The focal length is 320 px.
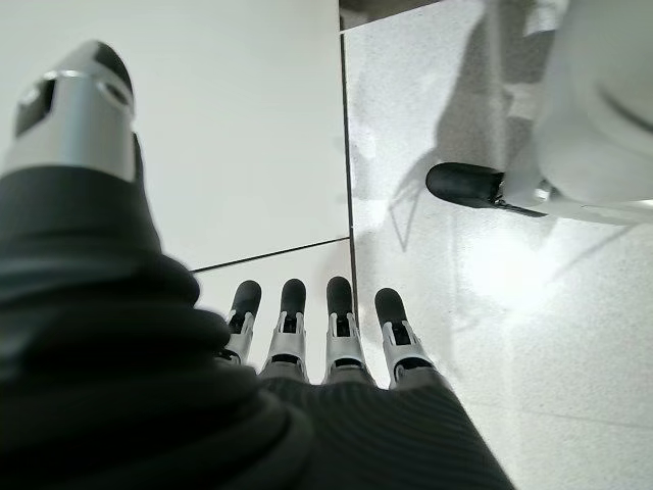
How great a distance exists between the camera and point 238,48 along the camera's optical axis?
10.78 inches

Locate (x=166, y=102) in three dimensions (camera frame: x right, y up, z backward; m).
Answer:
(-0.087, 0.078, -0.205)

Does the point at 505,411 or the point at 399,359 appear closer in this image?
the point at 399,359

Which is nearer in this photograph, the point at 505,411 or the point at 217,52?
the point at 217,52

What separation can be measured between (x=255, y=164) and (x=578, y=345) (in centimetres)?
54.9

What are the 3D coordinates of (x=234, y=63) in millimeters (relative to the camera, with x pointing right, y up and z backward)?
(-58, 134, -269)

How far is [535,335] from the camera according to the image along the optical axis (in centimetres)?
51.4

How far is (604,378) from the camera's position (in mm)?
484

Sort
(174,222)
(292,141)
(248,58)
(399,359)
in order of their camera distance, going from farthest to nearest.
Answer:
(292,141)
(248,58)
(174,222)
(399,359)

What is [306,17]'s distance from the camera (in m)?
0.40

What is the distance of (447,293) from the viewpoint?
1.832 ft

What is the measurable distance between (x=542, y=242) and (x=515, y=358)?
0.619 feet

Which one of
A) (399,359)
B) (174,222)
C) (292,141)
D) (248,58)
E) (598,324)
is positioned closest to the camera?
(399,359)

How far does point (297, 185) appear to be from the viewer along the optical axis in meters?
0.37

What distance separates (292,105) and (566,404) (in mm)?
593

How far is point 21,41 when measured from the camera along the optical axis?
14.0cm

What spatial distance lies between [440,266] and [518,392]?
0.22m

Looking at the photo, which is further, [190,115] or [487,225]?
[487,225]

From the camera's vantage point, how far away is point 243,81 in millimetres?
279

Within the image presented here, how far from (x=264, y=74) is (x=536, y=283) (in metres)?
0.51

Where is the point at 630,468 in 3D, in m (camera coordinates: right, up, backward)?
(0.472, -0.351, -0.471)

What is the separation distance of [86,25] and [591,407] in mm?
725

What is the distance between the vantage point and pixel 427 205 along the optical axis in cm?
56.4
